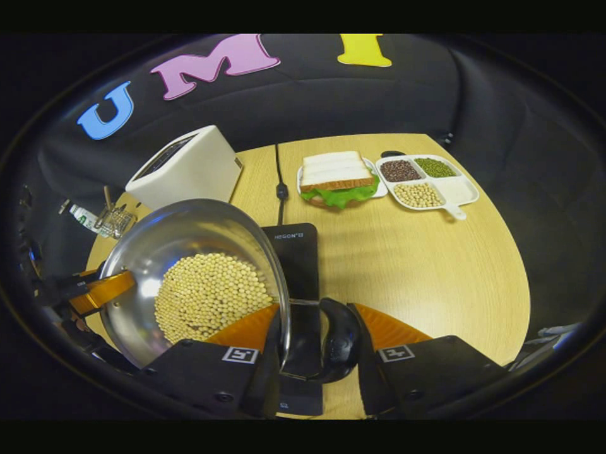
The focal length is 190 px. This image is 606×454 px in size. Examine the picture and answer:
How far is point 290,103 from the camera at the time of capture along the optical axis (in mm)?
399

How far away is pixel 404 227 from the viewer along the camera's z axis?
0.695ft

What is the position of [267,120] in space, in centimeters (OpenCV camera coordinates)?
(-10.5, -34.8, 45.2)

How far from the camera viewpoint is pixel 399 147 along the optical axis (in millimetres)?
328

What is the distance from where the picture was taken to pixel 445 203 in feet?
0.689

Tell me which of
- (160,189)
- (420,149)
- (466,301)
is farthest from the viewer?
(420,149)

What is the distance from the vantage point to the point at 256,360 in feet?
0.190

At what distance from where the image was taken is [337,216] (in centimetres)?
24.4

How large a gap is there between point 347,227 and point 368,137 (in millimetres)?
281

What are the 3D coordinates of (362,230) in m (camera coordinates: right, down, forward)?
(0.071, 0.004, 0.223)

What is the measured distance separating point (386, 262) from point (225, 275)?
0.178 m

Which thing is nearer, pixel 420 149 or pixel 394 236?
pixel 394 236

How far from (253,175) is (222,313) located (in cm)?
28.2

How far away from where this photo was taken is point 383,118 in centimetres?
42.5

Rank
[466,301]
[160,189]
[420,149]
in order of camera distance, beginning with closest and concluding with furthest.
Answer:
[466,301] → [160,189] → [420,149]

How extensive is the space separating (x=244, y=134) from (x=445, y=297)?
2.057ft

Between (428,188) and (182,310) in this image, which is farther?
(428,188)

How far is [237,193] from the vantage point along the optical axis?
329 mm

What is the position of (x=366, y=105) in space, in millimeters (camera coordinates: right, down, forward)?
(165, -391, 393)

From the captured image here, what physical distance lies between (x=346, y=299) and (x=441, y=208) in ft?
0.636

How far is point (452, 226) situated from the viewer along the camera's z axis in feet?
0.646

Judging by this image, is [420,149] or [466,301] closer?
[466,301]

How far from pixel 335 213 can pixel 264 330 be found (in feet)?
0.622
